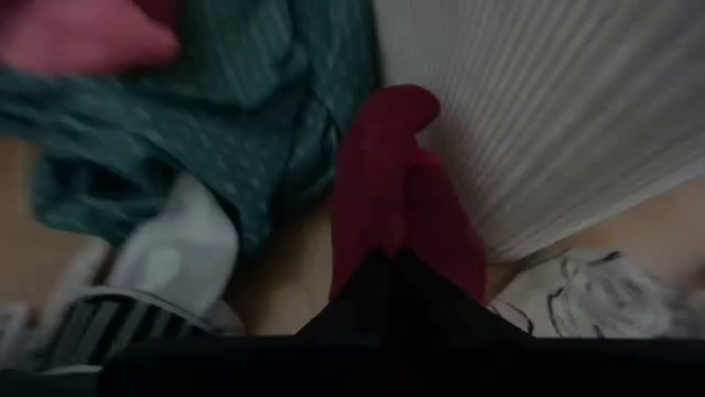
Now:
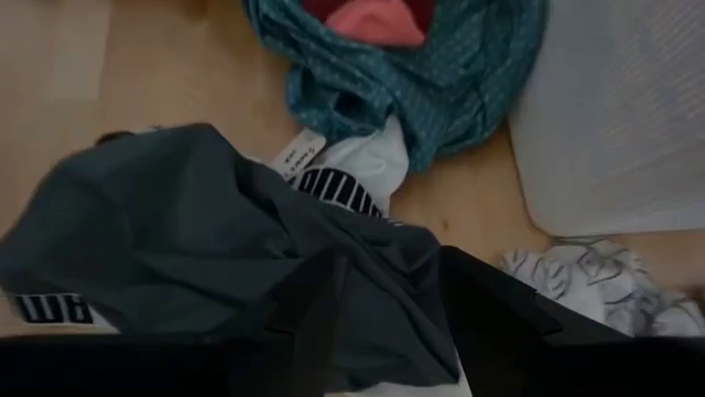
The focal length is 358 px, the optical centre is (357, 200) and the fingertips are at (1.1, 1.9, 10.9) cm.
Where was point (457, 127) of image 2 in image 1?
[304, 158]
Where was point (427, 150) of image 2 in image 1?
[248, 208]
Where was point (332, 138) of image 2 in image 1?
[115, 236]
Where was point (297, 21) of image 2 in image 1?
out of view
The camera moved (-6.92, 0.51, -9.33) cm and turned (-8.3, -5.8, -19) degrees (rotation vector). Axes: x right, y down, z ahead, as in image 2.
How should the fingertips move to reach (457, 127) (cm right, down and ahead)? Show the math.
In image 1: (304, 158)
Lens distortion: small
Corrected for the turn = (304, 158) rotated by (8.3, 5.8, 19) degrees = (365, 96)
Shift in x = 365 - 457 = -92 px
Pixels from centre = 365 - 357 = 8 px
Depth = (focal length * move right - pixels from centre * move ahead) / shift = (358 * (-6.92) - 8 * (-9.33)) / (-92) = (-2477.36 - (-74.64)) / (-92) = -2402.72 / (-92) = 26.1 cm
Right of the camera = (x - centre x) * depth / focal length = (457 - 357) * 26.1 / 358 = 7.3 cm
Down from the camera = (y - centre y) * depth / focal length = (127 - 200) * 26.1 / 358 = -5.3 cm
From the fingertips = (right, down, depth) - fingertips = (7.3, -5.3, 26.1) - (1.1, 1.9, 10.9) = (6.2, -7.2, 15.2) cm
Between the fingers? no
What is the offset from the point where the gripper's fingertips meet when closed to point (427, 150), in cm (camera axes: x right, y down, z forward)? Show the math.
In image 1: (248, 208)
Lens distortion: small
Corrected for the turn = (248, 208) rotated by (8.3, 5.8, 19) degrees = (296, 127)
Shift in x = 296 - 427 = -131 px
Pixels from centre = 296 - 357 = -61 px
Depth = (focal length * move right - pixels from centre * move ahead) / shift = (358 * (-6.92) - (-61) * (-9.33)) / (-131) = (-2477.36 - 569.13) / (-131) = -3046.49 / (-131) = 23.3 cm
Right of the camera = (x - centre x) * depth / focal length = (427 - 357) * 23.3 / 358 = 4.6 cm
Down from the camera = (y - centre y) * depth / focal length = (150 - 200) * 23.3 / 358 = -3.3 cm
From the fingertips = (right, down, depth) - fingertips = (4.6, -3.3, 23.3) - (1.1, 1.9, 10.9) = (3.5, -5.2, 12.4) cm
Between the fingers? no
